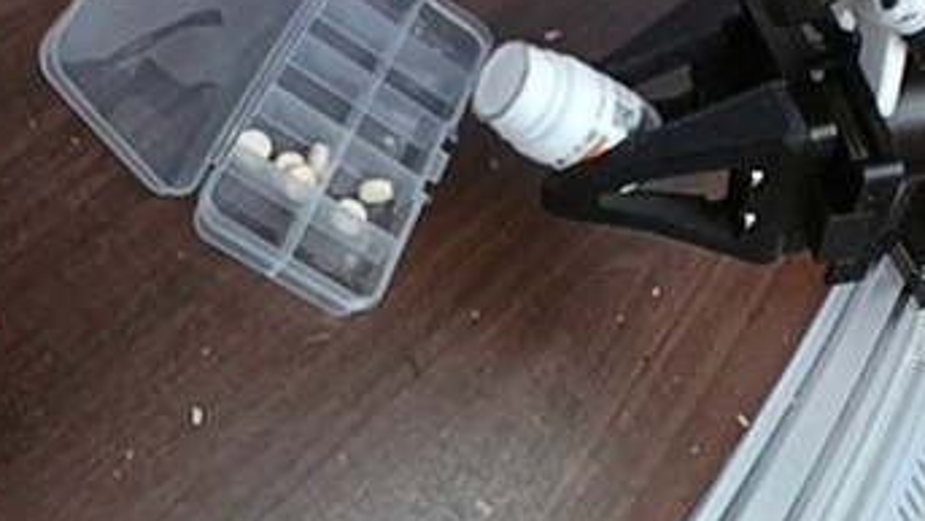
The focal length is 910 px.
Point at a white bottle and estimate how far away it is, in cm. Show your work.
Pixel: (554, 106)
Edges: (482, 70), (617, 144)
Span in pixels = sqrt((617 - 482)^2 + (144 - 70)^2) = 154 px
Actual span ≈ 4.6 cm
Depth = focal length * actual span / span in pixels = 910 * 4.6 / 154 = 27.2 cm
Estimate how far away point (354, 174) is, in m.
0.299
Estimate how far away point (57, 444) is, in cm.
23.6
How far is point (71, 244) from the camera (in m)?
0.255
